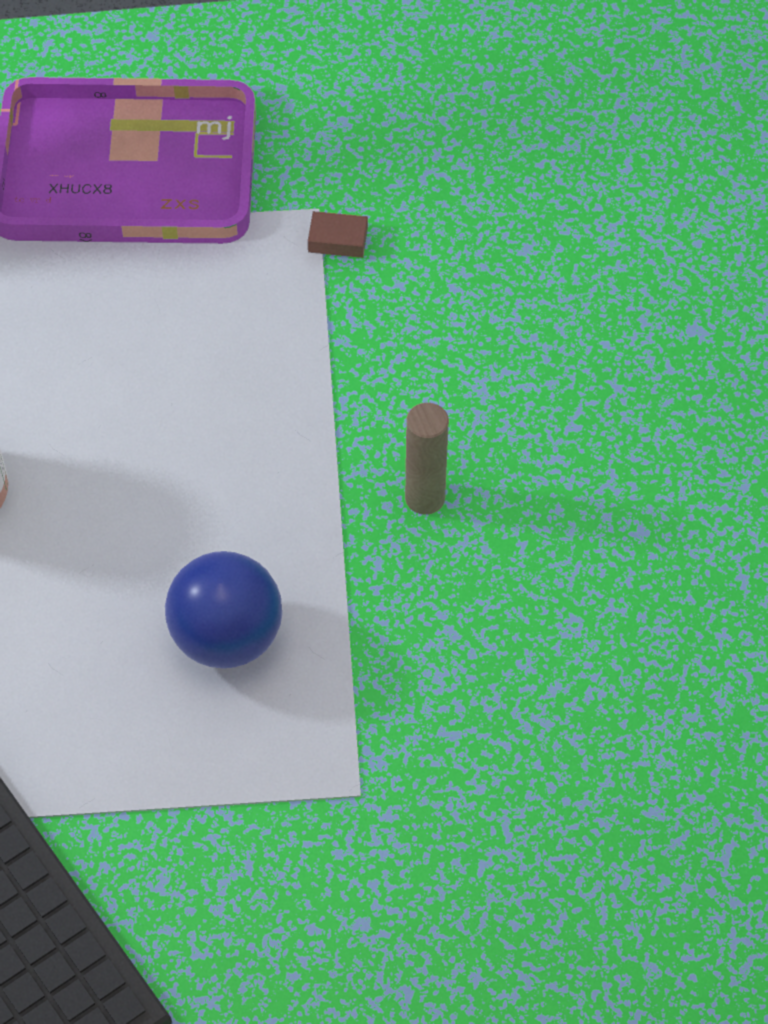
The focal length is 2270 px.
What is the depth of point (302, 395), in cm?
140.9
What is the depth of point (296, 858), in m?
1.252
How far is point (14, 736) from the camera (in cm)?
128.8
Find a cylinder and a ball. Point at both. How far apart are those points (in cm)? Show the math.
Cylinder: at (426, 458), depth ≈ 131.2 cm
Ball: at (223, 609), depth ≈ 125.9 cm
Difference in the image plane ≈ 14.2 cm
Depth difference = 131.2 - 125.9 = 5.3 cm
Distance = √(difference in the image plane² + depth difference²) = √(14.2² + 5.3²) = 15.2 cm
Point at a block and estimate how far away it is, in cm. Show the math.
Location: (337, 234)
Opposite edges: (309, 231), (365, 237)
Size in the image = √((365 - 309)² + (237 - 231)²) = 56 px
True size ≈ 3.6 cm
Depth = focal length × true size / size in the image = 2270 × 3.6 / 56 = 145.9 cm
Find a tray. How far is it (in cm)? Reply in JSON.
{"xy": [126, 160], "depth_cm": 150.1}
